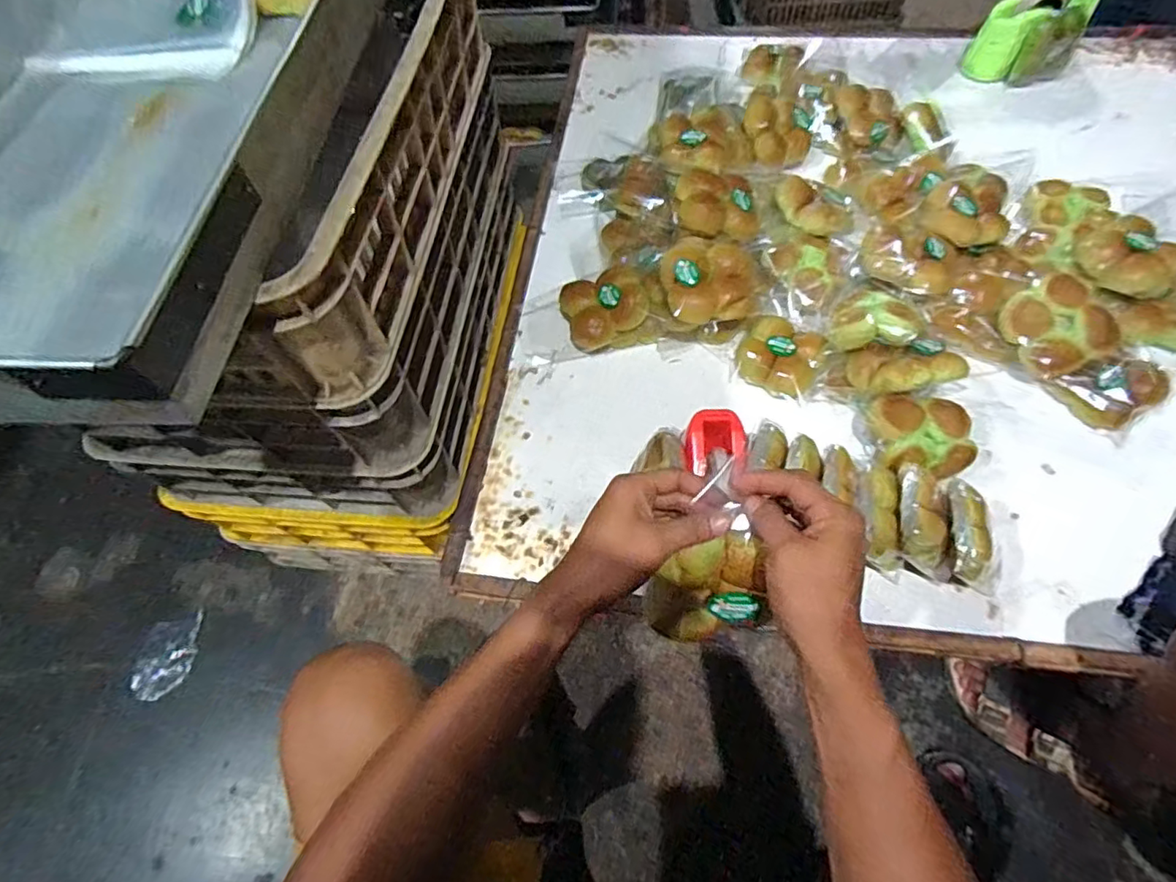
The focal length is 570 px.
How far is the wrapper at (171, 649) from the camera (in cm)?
91.7
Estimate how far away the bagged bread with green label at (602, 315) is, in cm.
80.7
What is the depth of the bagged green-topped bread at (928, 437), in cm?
69.5
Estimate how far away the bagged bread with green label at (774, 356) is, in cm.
76.3
